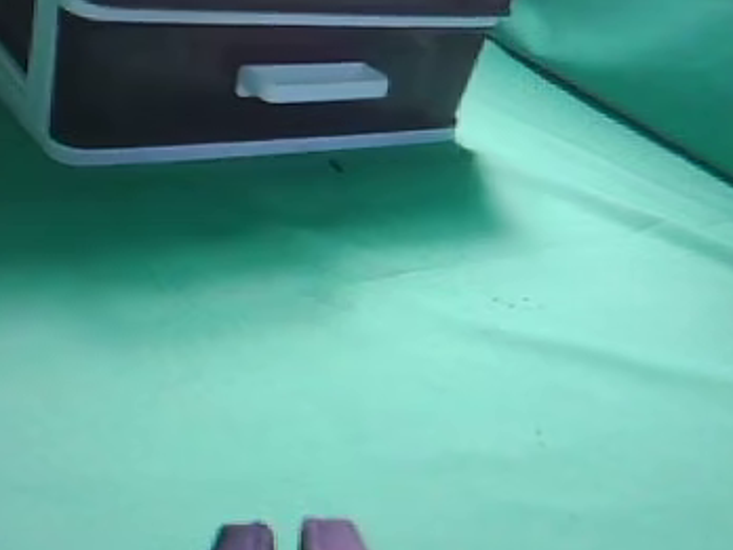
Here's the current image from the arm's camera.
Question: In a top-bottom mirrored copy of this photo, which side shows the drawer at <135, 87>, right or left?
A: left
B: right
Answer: A

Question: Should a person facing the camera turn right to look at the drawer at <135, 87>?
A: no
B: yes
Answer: B

